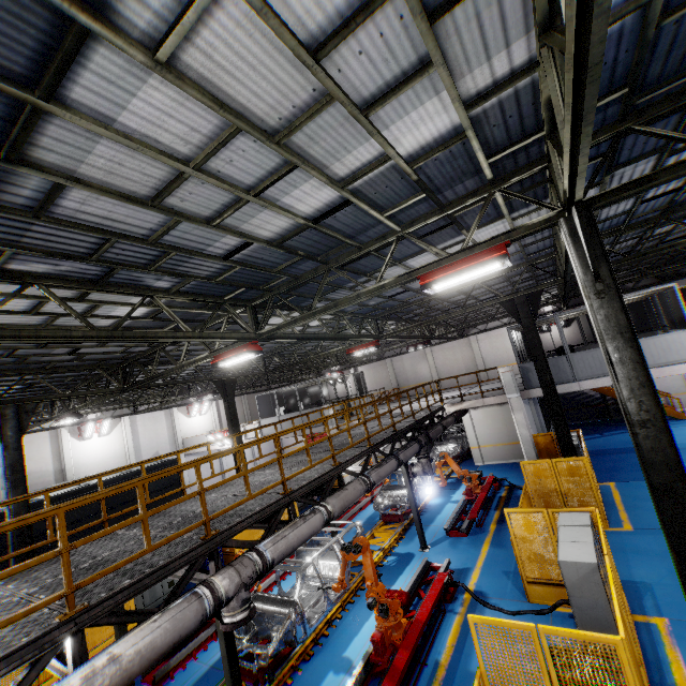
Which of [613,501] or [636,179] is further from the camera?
[613,501]

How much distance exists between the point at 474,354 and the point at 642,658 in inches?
899

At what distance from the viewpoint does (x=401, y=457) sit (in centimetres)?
1136

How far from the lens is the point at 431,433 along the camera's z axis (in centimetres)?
1404

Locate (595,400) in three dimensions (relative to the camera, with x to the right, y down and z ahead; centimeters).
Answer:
(1764, 401, 2397)

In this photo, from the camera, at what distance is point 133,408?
2786 cm

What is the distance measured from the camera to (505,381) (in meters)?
15.9

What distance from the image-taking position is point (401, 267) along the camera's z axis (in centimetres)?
973

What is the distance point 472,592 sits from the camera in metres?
8.86

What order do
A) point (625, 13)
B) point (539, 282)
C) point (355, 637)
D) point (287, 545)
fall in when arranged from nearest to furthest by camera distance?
point (625, 13) → point (287, 545) → point (355, 637) → point (539, 282)

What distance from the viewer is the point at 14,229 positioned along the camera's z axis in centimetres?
456

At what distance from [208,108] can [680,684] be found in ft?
36.3

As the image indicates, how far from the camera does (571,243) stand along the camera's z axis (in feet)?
18.0

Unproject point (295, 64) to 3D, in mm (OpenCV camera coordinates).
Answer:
(-448, -2610, 3219)

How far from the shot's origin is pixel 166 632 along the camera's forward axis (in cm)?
458

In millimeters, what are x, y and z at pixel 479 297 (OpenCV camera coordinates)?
(7022, -2341, 17625)

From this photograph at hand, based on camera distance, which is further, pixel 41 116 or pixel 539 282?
pixel 539 282

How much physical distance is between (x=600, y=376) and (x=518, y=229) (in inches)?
464

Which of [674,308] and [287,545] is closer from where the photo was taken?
[287,545]

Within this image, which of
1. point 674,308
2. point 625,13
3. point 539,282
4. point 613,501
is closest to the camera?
point 625,13

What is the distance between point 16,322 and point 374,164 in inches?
325

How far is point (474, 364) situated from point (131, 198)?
27.7 meters

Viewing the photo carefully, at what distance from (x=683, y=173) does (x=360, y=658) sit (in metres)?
11.2
